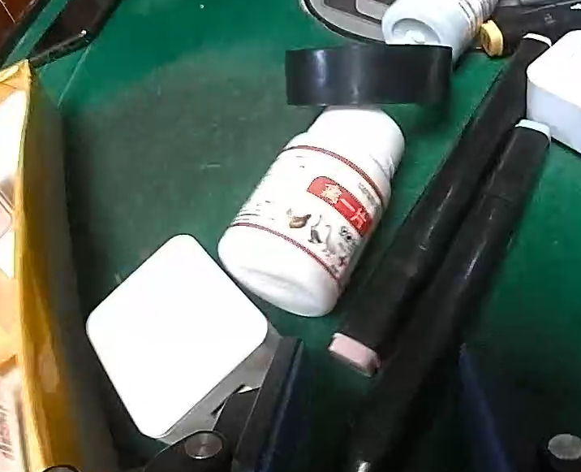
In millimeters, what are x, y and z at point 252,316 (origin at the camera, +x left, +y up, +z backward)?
(10, -21, -128)

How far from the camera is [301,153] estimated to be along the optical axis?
0.14 meters

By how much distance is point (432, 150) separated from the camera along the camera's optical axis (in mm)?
170

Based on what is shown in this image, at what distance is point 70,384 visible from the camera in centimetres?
13.1

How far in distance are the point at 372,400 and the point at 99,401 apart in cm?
9.1

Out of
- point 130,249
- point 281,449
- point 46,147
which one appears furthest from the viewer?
point 46,147

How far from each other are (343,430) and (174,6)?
0.30 meters

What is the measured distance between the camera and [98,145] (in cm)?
24.2

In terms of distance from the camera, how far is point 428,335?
120mm

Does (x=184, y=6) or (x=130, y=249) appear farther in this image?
(x=184, y=6)

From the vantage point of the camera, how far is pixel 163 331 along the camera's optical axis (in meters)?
0.13

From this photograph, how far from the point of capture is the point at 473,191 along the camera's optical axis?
0.463ft

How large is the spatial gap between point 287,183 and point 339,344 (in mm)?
45

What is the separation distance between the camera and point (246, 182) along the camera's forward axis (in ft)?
0.62

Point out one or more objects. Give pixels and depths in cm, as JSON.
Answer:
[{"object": "yellow-rimmed white tray", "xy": [27, 179], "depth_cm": 16.8}, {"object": "flat white box", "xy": [173, 331], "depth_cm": 13.3}, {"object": "long black plastic marker pen", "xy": [430, 257], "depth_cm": 13.2}]

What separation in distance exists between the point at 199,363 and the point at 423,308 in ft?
0.20

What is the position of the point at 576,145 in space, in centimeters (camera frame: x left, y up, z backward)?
(-9.3, 3.0, -14.2)

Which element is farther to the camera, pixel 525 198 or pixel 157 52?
pixel 157 52
